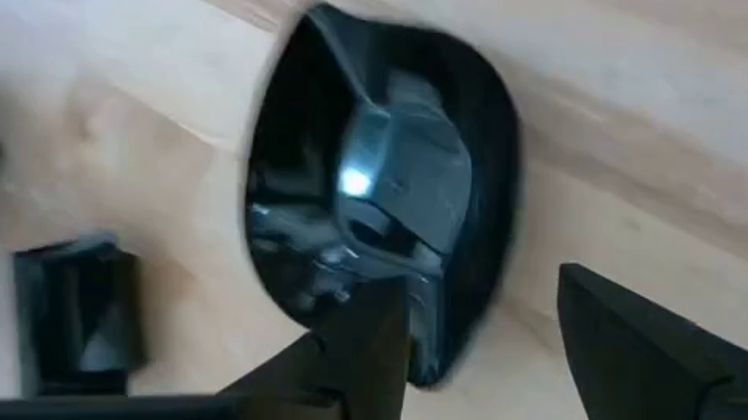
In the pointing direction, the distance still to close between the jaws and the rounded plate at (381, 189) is 0.035 meters.
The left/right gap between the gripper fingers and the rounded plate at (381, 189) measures 0.024 meters left.
